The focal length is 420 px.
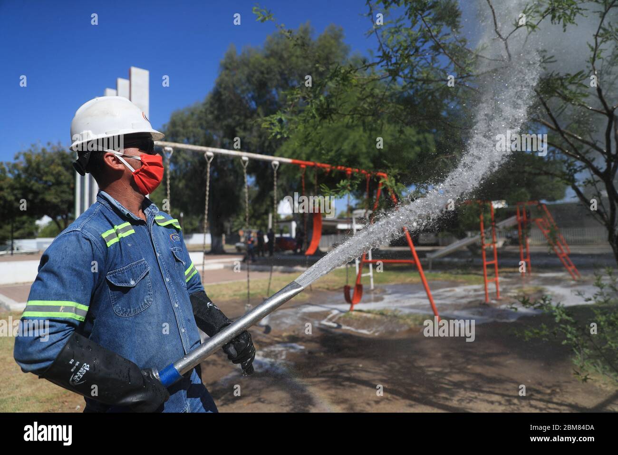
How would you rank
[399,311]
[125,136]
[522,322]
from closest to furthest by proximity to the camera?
[125,136] → [522,322] → [399,311]

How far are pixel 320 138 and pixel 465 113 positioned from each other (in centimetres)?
159

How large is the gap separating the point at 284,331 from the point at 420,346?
2.33 meters

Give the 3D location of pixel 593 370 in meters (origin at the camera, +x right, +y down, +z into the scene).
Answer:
(2.26, 1.13, 3.30)

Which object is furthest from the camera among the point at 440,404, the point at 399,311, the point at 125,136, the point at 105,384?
the point at 399,311

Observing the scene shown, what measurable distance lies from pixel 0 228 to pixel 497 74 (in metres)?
33.3

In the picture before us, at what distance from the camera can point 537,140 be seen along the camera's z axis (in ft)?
10.6

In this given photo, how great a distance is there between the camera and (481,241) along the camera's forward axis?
6.39 metres

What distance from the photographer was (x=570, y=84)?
2961mm

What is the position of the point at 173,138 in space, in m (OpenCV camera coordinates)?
(-8.81, -5.81, 27.16)

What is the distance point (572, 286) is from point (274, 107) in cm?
1623

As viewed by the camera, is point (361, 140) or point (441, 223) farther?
point (361, 140)

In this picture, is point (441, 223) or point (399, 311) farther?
point (399, 311)

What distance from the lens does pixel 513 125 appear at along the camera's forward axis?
302 centimetres

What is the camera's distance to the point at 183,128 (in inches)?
1064

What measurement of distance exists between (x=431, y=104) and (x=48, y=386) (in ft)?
16.0

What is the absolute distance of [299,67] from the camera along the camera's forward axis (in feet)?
72.0

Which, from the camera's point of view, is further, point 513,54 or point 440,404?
point 440,404

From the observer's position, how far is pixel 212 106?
2461 cm

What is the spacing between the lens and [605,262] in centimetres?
1659

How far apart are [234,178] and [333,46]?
11.1 m

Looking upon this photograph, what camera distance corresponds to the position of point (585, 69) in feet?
9.98

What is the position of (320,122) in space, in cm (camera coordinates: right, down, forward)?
(11, -97, 385)
